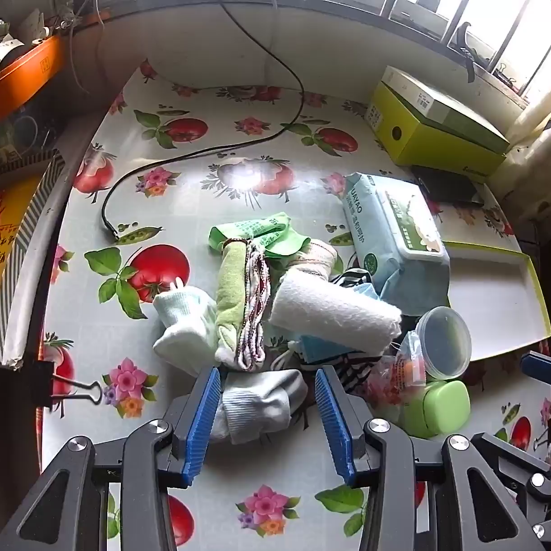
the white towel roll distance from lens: 21cm
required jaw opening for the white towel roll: 4cm
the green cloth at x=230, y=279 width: 2cm
